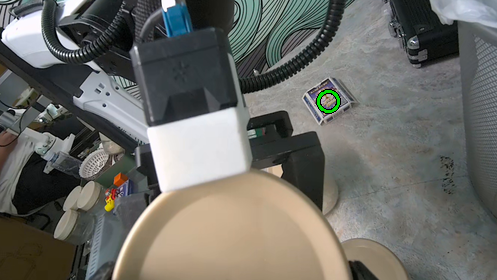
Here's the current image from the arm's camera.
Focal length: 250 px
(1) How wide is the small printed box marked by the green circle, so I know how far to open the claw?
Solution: approx. 8.9cm
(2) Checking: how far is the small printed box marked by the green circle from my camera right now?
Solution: approx. 54.2cm
